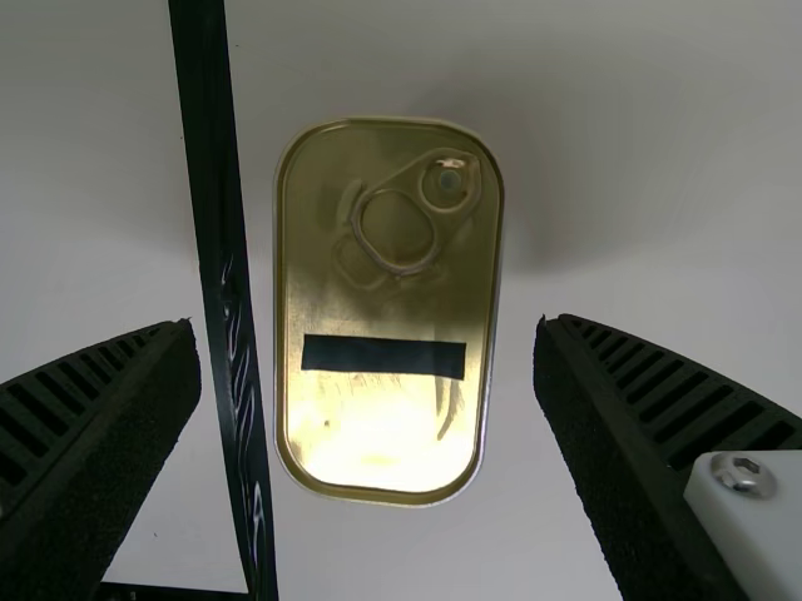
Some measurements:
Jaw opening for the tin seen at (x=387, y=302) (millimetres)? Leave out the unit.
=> 58
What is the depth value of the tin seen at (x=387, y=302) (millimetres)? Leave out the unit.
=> 128
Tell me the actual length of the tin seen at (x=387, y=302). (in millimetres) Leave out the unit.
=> 101
